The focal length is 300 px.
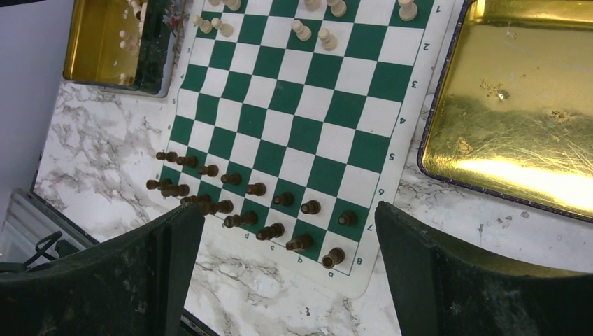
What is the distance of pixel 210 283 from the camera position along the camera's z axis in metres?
0.393

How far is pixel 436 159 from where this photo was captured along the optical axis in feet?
0.925

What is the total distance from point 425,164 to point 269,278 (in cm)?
21.5

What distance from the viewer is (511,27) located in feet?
0.854

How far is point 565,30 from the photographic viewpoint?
0.245 metres

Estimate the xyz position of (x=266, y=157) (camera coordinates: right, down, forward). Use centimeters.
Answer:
(-3.7, -1.4, 36.2)

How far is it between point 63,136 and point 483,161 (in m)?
0.660

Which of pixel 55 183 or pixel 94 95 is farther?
pixel 55 183

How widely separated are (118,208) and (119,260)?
0.460m

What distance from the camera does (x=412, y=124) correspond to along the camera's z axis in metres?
0.295

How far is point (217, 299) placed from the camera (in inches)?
15.27

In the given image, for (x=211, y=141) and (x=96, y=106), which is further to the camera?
(x=96, y=106)

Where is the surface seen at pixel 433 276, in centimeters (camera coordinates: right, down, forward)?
(3.8, 3.0, 8.5)

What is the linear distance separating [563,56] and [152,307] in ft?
1.088

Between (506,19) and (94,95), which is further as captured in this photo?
(94,95)

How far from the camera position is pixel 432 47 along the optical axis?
0.951 ft

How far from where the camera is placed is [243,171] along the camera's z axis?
0.376 meters
